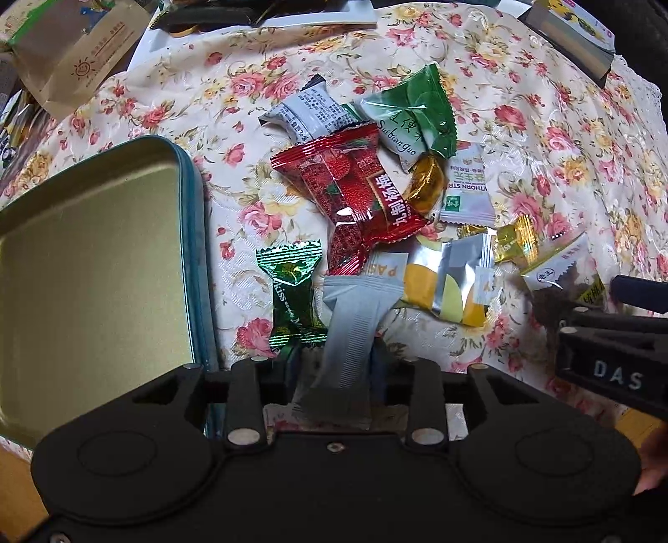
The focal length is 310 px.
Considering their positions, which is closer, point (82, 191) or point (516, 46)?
point (82, 191)

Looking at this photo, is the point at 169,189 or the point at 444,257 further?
the point at 169,189

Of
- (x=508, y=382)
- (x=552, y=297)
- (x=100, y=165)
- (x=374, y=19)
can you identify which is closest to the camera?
(x=508, y=382)

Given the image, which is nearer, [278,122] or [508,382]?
[508,382]

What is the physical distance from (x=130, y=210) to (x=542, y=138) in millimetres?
321

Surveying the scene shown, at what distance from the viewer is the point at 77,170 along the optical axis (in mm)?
165

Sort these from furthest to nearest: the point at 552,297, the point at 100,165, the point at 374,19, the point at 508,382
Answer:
the point at 374,19 → the point at 100,165 → the point at 552,297 → the point at 508,382

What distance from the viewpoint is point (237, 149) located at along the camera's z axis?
19.3 centimetres

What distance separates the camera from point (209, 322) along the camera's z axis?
16.1cm

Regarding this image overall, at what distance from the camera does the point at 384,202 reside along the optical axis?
14.9 centimetres

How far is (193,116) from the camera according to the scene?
199 millimetres

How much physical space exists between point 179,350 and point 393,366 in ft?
0.44

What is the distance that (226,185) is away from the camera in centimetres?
18.9

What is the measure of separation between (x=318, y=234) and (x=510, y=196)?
0.13 m

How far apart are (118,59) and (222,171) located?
0.20 m

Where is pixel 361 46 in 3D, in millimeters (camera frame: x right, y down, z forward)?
(20, -183, 205)

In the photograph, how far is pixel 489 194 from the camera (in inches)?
7.27

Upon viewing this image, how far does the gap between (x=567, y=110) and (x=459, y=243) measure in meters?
0.20

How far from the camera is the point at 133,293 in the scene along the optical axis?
0.574ft

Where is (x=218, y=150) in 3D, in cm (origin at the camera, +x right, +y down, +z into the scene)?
(-8.3, -8.4, 19.4)

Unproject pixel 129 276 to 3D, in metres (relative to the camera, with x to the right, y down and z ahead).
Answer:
(-0.140, 0.003, 0.177)

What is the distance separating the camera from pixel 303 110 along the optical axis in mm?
170

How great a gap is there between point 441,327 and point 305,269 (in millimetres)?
83
